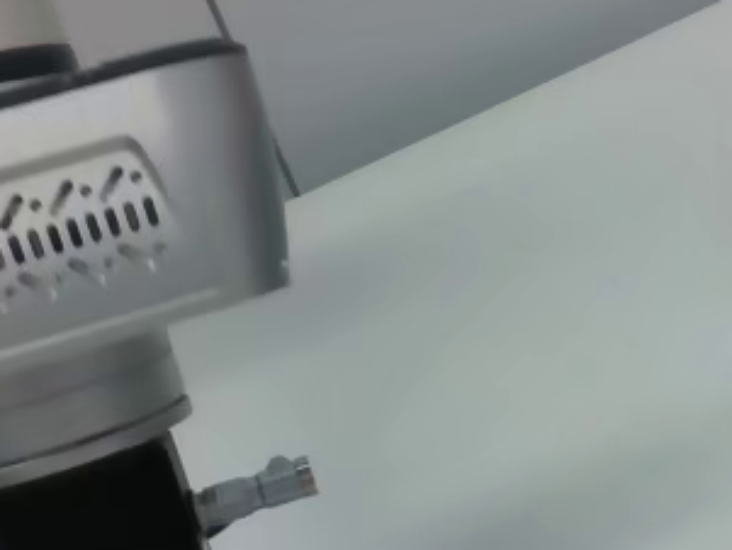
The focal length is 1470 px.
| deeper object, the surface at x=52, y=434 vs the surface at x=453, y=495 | The surface at x=453, y=495. |
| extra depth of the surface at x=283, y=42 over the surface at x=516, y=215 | 13.9 cm. |
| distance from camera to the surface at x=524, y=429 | 51.9 cm. |
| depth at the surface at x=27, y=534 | 29.3 cm. |
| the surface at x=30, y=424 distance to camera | 28.7 cm. |
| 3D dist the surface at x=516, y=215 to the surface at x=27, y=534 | 39.4 cm. |
